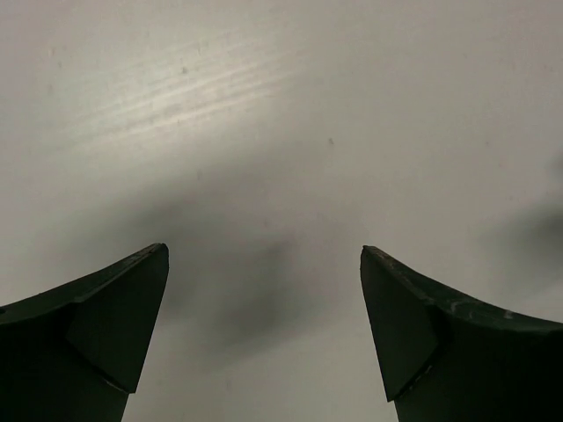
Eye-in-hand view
Is the spot at pixel 420,194 or the spot at pixel 293,110 the nearer one?
spot at pixel 293,110
Is the spot at pixel 493,106 or the spot at pixel 123,252 the nearer one?
spot at pixel 123,252
If I'm looking through this camera, how far away is the spot at pixel 235,316? Report lengths in cm. Leave out the unit.
24.1
What's the camera depth reading for the spot at pixel 405,83? Report lengths in cm. Leave out the unit.
23.6
Estimate the camera's range to the spot at pixel 262,342. Report lengths in cm. Leave out the unit.
25.0
I'm wondering how far the spot at pixel 405,83 is from the spot at pixel 262,342. Report lengths in cm. Leave out the unit.
20.8
In the actual world, the spot at pixel 293,110 is how far from the spot at pixel 420,194? Report lengths in cm. Leave out the unit.
11.5
